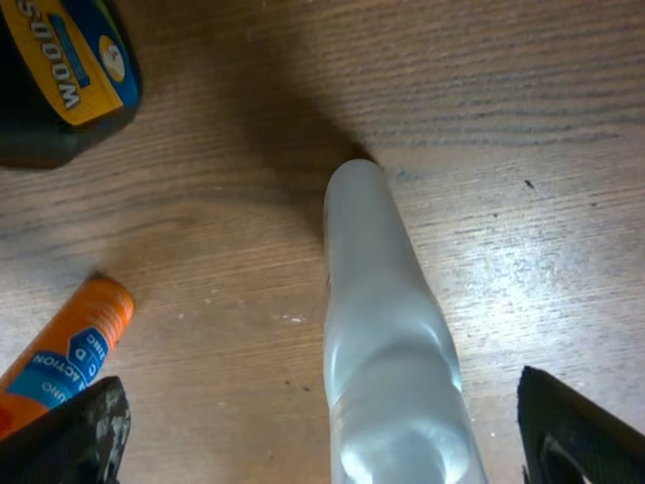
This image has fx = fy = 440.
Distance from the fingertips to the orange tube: 10.9 cm.
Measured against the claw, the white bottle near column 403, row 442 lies right.
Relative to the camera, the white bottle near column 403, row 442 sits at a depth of 7.9 cm.
